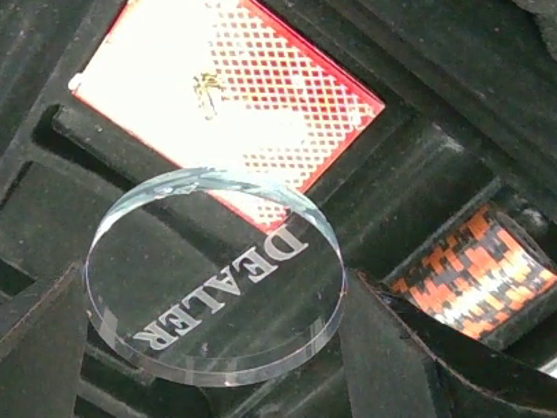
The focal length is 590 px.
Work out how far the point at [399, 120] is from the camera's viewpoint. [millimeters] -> About 216 millimeters.
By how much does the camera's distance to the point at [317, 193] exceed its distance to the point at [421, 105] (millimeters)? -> It's 33 millimeters farther away.
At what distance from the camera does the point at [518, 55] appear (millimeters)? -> Approximately 174 millimeters.
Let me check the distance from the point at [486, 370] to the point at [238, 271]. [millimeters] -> Close to 71 millimeters.
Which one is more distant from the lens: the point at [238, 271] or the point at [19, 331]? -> The point at [238, 271] lies farther out.
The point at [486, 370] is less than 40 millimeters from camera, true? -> no
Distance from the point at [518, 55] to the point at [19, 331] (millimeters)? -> My estimate is 151 millimeters.
